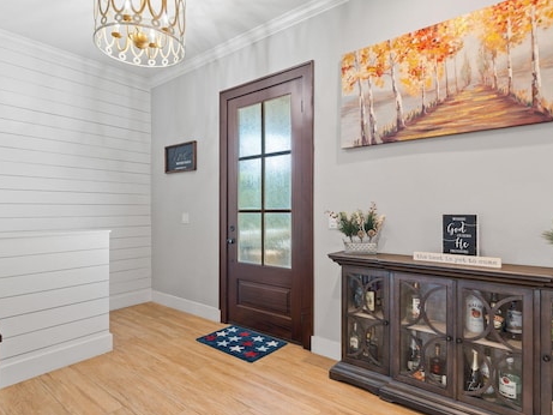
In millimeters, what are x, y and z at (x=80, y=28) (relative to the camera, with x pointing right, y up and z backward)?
(-1847, 1685, -3170)

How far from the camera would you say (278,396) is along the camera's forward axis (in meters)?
2.16

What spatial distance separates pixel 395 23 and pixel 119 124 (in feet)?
10.5

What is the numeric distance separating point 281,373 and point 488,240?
1.67 metres

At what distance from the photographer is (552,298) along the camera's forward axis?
1.71 m

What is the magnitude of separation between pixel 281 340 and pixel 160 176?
2526mm

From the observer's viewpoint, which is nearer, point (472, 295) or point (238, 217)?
point (472, 295)

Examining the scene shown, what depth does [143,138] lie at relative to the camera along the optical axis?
436 cm

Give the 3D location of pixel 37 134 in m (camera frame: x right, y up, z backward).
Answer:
(-2.47, 0.75, -3.43)

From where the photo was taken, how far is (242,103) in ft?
11.3

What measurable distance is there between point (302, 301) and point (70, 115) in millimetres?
3186

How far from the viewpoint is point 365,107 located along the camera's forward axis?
2.61m

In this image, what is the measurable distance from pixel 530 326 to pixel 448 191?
35.6 inches

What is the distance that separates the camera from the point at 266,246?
3.26m

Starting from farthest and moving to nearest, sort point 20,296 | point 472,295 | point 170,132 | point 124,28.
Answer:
point 170,132
point 124,28
point 20,296
point 472,295

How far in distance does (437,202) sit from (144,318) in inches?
123

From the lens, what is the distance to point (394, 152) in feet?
8.25

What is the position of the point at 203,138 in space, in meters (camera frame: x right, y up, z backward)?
(-0.83, 0.77, -3.80)

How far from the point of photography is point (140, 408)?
78.9 inches

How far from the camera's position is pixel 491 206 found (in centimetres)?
214

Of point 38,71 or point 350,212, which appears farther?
point 38,71

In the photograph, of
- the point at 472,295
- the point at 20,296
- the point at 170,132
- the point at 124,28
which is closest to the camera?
the point at 472,295

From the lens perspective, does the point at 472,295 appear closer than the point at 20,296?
Yes
